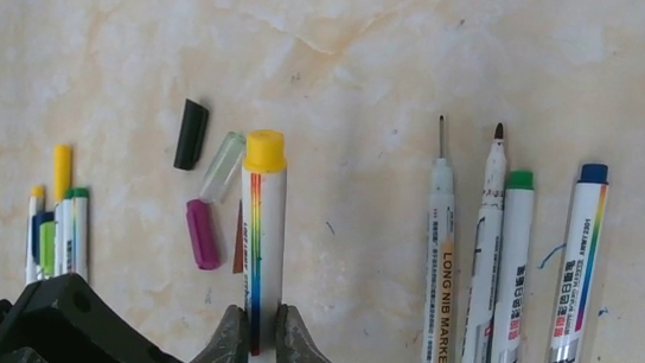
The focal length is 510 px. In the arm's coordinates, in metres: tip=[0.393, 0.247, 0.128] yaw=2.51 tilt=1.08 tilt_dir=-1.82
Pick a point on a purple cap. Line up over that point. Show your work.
Purple cap: pixel (198, 212)
Going straight down, the gripper lands at: (404, 307)
Error right in the picture ≈ -0.120 m
Error up in the picture ≈ 0.052 m
Picture right, in the arm's axes = (cos(yaw), sin(yaw)) = (cos(2.51), sin(2.51)) = (-0.807, 0.590)
Picture up, in the arm's axes = (-sin(yaw), cos(yaw)) = (-0.590, -0.807)
Move = error right × picture right + error up × picture up = -0.120 × (-0.807, 0.590) + 0.052 × (-0.590, -0.807) = (0.066, -0.113) m
Target = tip + move = (0.393, 0.247) + (0.066, -0.113) = (0.459, 0.134) m
Length of the move = √(0.066² + (-0.113)²) = 0.131 m
Lined up before moving (within 0.02 m)? 0.131 ≥ 0.02, so no
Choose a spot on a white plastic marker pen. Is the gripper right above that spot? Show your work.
White plastic marker pen: pixel (593, 183)
Going straight down, the gripper lands at: (404, 307)
Error right in the picture ≈ 0.078 m
Error up in the picture ≈ 0.049 m
Picture right, in the arm's axes = (cos(yaw), sin(yaw)) = (cos(2.51), sin(2.51)) = (-0.807, 0.590)
Picture up, in the arm's axes = (-sin(yaw), cos(yaw)) = (-0.590, -0.807)
Move = error right × picture right + error up × picture up = 0.078 × (-0.807, 0.590) + 0.049 × (-0.590, -0.807) = (-0.092, 0.006) m
Target = tip + move = (0.393, 0.247) + (-0.092, 0.006) = (0.301, 0.253) m
Length of the move = √((-0.092)² + 0.006²) = 0.092 m
Lined up (within 0.02 m)? 0.092 ≥ 0.02, so no
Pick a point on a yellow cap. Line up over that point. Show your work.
Yellow cap: pixel (62, 151)
Going straight down, the gripper lands at: (404, 307)
Error right in the picture ≈ -0.256 m
Error up in the picture ≈ 0.109 m
Picture right, in the arm's axes = (cos(yaw), sin(yaw)) = (cos(2.51), sin(2.51)) = (-0.807, 0.590)
Picture up, in the arm's axes = (-sin(yaw), cos(yaw)) = (-0.590, -0.807)
Move = error right × picture right + error up × picture up = -0.256 × (-0.807, 0.590) + 0.109 × (-0.590, -0.807) = (0.142, -0.239) m
Target = tip + move = (0.393, 0.247) + (0.142, -0.239) = (0.535, 0.008) m
Length of the move = √(0.142² + (-0.239)²) = 0.278 m
Lined up before moving (within 0.02 m)? 0.278 ≥ 0.02, so no
